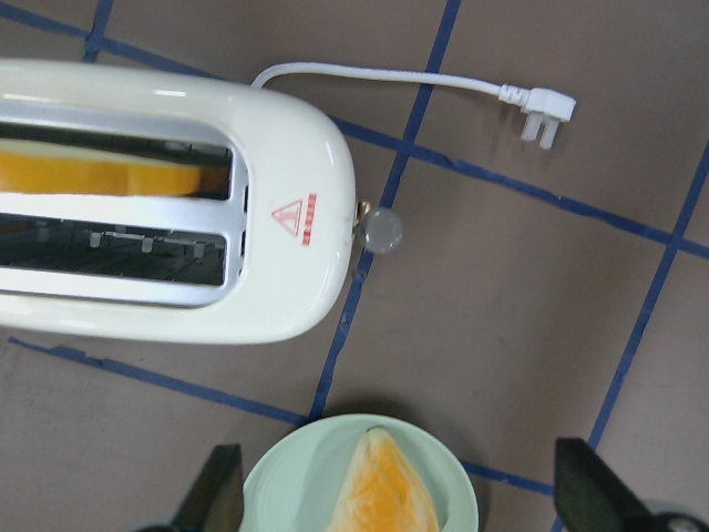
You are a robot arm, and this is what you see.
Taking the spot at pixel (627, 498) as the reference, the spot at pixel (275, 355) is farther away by 30.4 cm.
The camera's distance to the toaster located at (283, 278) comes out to 24.6 cm.
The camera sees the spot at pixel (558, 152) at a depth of 40.6 cm.
